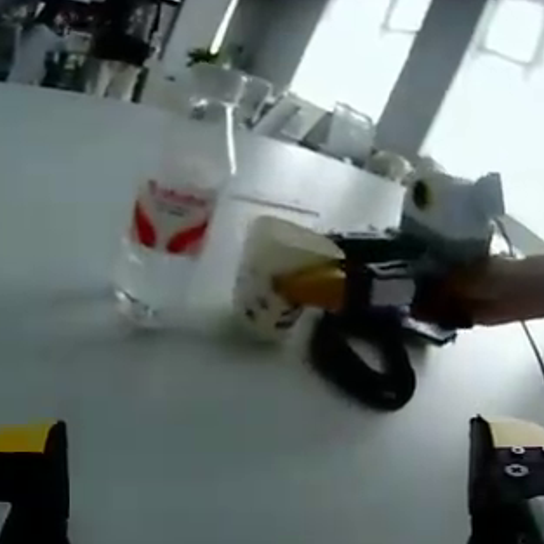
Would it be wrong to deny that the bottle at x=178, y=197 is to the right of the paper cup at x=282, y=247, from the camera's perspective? No
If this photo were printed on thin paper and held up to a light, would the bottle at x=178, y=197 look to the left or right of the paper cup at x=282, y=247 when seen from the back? Right
